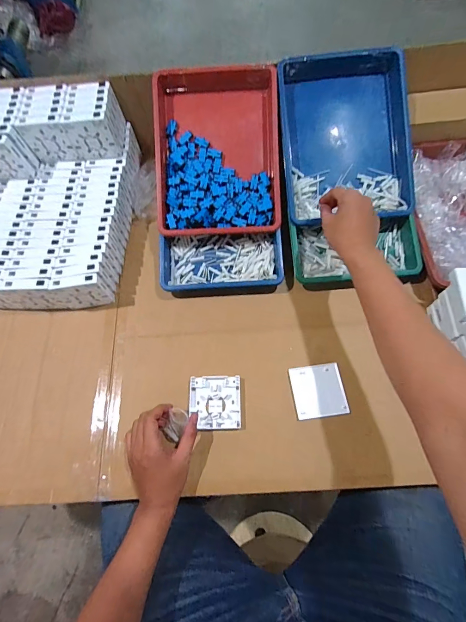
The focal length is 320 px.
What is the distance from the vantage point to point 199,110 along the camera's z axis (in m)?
0.649

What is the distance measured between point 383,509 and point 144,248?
0.640m

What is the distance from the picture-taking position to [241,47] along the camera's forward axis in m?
2.197

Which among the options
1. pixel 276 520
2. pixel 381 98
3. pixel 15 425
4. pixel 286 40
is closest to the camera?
pixel 15 425

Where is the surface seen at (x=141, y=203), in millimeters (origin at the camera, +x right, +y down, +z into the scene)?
(-198, -232, 686)

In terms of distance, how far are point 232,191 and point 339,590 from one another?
25.60 inches

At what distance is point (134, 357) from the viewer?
1.927 feet

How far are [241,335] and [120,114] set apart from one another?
53.1 centimetres

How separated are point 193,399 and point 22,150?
586 mm

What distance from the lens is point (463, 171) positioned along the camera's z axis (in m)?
0.670

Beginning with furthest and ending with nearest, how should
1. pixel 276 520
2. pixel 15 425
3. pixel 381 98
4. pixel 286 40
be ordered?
pixel 286 40 > pixel 276 520 > pixel 381 98 > pixel 15 425

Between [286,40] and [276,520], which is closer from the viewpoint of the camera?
[276,520]

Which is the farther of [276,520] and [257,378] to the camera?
[276,520]

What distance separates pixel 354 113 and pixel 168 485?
742mm

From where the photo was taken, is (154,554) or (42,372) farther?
(42,372)

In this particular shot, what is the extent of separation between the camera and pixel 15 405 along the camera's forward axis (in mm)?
562

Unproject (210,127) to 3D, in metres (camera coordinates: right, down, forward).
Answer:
(-0.046, -0.374, 0.648)

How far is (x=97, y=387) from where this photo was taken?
1.873ft

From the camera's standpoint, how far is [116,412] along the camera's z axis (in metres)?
0.552

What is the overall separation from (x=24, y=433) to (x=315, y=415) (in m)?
0.495

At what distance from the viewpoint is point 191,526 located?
0.523 m

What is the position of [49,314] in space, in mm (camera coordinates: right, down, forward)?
(-366, 8, 633)

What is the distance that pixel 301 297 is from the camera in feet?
2.037
